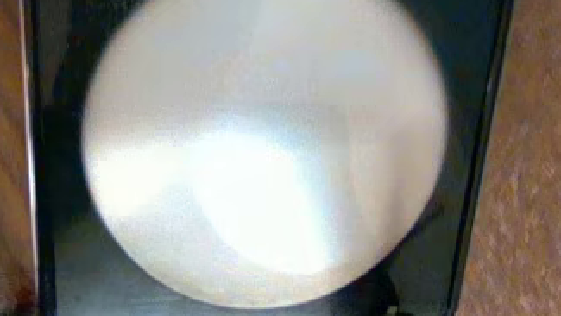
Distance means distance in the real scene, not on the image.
how far point (233, 71) from point (223, 7)
Reply in plain English. They're about 9 mm apart.
Could you estimate how far point (321, 97) is from the camera? Reply in plain English. About 85 mm.
what depth is point (233, 71) at
Reply in plain English. Looks like 82 mm.
So how far is point (368, 268) from point (446, 201)? Reply in plain English. About 18 mm apart.
Give me the depth of point (446, 201). Reply in plain English. 101 mm from the camera.
What is the Euclidean distance between point (425, 94) and point (321, 97)? Reply in plain English. Approximately 18 mm.
Can you tell if point (368, 268) is more than 40 mm away from the camera? Yes or no? Yes.
